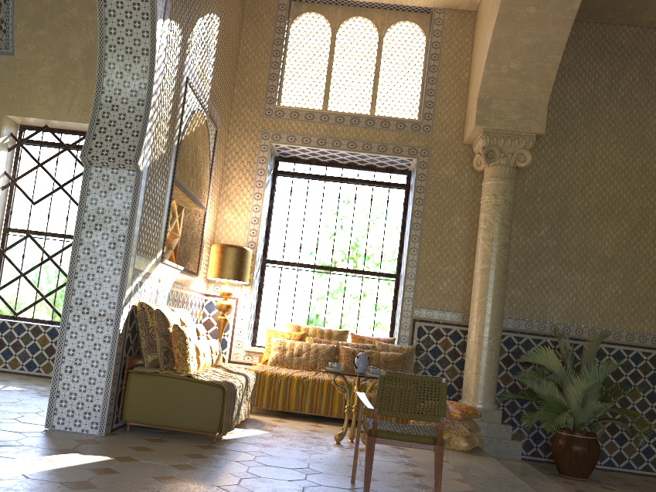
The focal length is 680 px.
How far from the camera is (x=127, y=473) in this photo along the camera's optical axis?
240 inches

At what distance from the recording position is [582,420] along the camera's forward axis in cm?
1127

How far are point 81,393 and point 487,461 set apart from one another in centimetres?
546

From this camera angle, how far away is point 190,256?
11645 mm

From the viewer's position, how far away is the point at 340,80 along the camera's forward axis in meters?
13.6

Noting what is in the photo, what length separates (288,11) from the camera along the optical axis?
44.8 feet

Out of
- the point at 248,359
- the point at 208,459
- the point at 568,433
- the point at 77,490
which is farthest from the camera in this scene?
the point at 248,359

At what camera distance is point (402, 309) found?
12.8m

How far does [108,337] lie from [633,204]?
9.90 meters

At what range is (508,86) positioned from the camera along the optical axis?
1199 centimetres

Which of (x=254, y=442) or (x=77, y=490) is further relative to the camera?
(x=254, y=442)

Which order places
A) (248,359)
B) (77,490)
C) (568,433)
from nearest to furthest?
(77,490), (568,433), (248,359)

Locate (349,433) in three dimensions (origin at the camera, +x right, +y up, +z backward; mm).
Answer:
(303, -2639, -9543)

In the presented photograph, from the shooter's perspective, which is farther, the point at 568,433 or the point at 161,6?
the point at 568,433

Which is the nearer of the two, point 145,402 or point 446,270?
point 145,402

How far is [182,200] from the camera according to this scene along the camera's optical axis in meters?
10.9

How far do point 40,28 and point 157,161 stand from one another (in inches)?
269

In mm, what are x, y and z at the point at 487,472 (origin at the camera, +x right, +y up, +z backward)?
(2005, -2841, -8563)

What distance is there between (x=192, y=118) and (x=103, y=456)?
539 centimetres

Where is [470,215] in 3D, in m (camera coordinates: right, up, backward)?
(2.67, 0.58, -13.00)

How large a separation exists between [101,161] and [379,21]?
7.71 m

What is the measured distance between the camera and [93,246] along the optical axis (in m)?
7.94

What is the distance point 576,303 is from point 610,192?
2176 mm
